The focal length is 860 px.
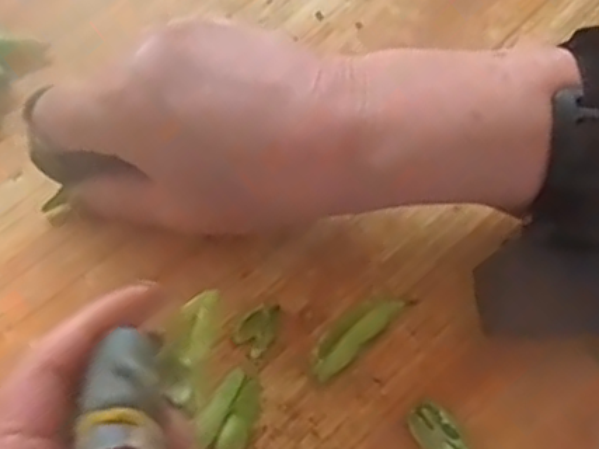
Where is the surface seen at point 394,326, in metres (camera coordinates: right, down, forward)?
(0.036, 0.038, 0.324)

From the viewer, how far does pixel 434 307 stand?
0.329 m

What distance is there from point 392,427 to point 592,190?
10.8cm

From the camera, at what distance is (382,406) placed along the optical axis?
31.1cm

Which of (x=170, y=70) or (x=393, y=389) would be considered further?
(x=393, y=389)

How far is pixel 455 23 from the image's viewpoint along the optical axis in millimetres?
383

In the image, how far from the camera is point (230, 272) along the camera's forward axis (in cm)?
33.3

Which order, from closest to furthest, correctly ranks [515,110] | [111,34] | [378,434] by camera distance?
[515,110]
[378,434]
[111,34]

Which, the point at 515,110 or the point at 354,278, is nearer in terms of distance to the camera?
the point at 515,110

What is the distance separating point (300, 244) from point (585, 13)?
17.0 cm

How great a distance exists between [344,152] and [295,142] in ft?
0.053

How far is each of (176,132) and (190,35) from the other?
0.128 feet

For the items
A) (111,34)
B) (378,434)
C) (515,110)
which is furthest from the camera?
(111,34)

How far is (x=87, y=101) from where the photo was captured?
288mm

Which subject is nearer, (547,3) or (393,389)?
(393,389)

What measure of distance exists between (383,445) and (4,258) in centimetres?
16.3

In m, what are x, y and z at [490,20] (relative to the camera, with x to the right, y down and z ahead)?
(0.085, -0.091, 0.385)

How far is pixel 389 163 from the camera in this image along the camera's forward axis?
0.277m

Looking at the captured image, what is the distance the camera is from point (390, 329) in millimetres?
324

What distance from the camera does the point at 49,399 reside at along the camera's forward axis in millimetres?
249

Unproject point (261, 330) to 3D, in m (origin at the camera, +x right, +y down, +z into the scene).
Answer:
(-0.014, 0.040, 0.321)

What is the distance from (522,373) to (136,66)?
17.8cm

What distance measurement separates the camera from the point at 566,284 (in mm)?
301
